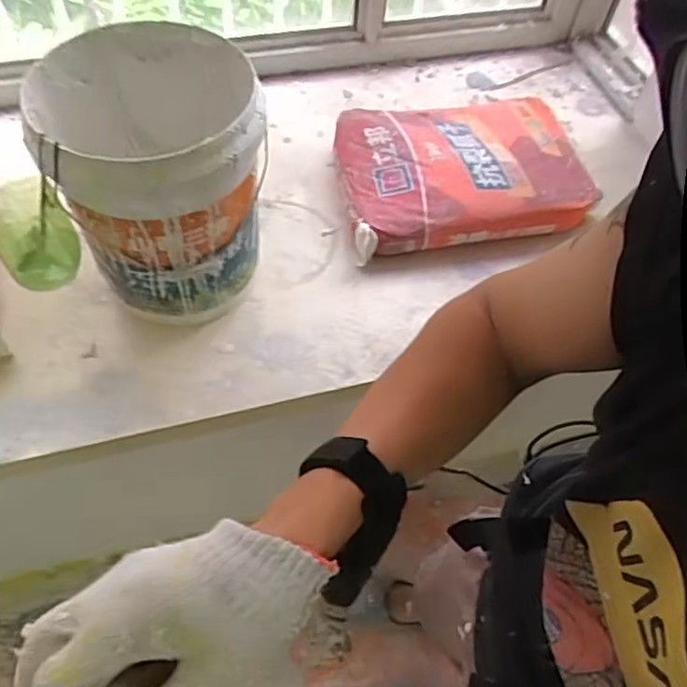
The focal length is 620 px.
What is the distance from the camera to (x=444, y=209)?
3.609ft

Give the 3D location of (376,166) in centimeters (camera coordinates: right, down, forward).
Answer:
(6.2, -33.0, 115.8)

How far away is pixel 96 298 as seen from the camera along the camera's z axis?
106.2 cm

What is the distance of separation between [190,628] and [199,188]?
59.8 centimetres

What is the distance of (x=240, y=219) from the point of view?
0.902 meters

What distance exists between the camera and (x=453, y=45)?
1.479m

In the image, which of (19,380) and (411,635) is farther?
(411,635)

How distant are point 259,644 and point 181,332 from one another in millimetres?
789

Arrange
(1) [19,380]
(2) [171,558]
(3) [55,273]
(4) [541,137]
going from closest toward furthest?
(2) [171,558], (3) [55,273], (1) [19,380], (4) [541,137]

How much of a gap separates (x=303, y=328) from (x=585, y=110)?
2.951ft

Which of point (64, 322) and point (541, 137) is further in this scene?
point (541, 137)

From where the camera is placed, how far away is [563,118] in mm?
1410

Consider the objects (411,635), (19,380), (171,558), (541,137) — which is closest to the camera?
(171,558)

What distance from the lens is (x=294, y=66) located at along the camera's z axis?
144.6cm

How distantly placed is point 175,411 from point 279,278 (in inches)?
11.94

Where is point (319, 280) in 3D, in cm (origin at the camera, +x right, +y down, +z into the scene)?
(-4.2, -11.1, 109.6)

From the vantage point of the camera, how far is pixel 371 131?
46.78 inches

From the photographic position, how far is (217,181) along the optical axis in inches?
30.91

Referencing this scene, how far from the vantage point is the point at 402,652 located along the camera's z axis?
133.2cm

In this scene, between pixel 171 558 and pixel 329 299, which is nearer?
pixel 171 558

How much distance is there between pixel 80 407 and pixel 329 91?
34.99 inches

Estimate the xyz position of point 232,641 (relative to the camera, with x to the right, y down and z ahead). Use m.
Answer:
(-0.051, 0.137, 0.285)

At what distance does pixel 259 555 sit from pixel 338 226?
0.922 metres
